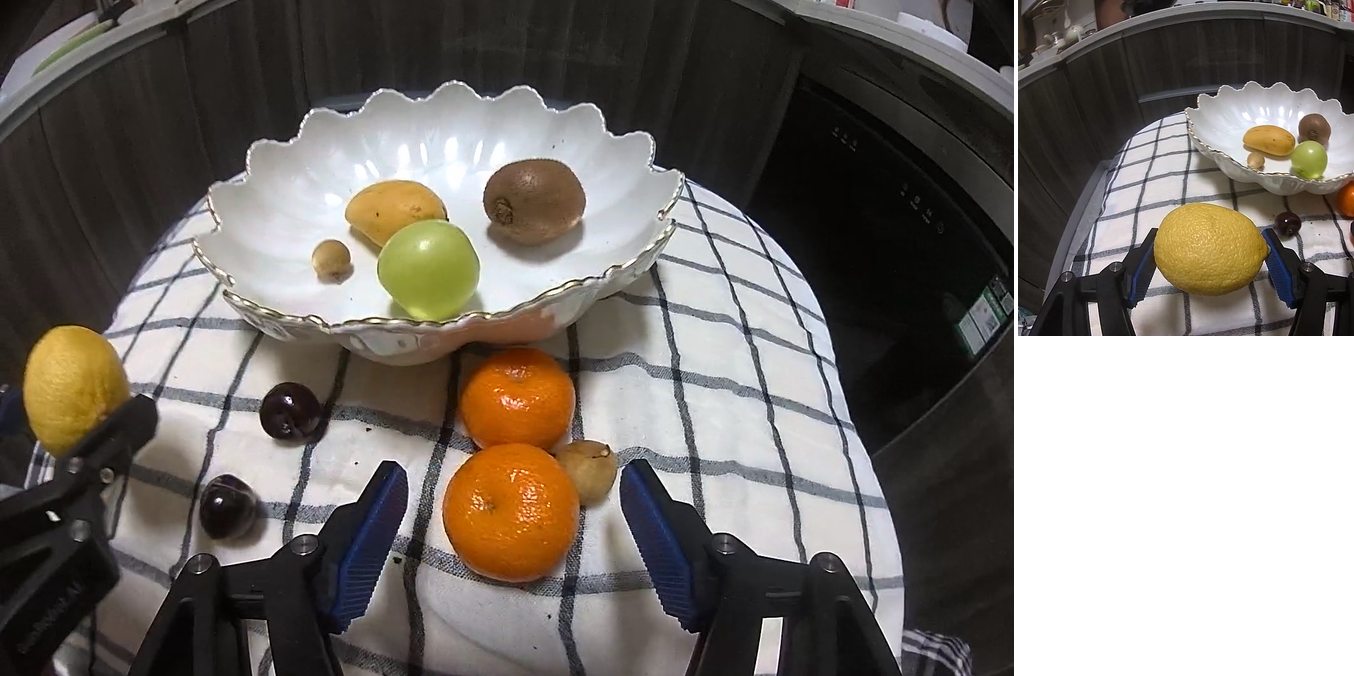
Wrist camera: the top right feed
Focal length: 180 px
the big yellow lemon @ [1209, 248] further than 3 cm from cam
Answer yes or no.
yes
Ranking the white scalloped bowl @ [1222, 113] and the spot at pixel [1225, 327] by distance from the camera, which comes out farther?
the white scalloped bowl @ [1222, 113]
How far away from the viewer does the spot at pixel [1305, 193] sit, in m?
0.191 m
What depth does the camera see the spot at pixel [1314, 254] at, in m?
0.131 m
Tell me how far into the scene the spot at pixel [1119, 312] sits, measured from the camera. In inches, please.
1.8 in
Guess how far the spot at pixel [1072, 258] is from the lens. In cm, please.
68.9 cm
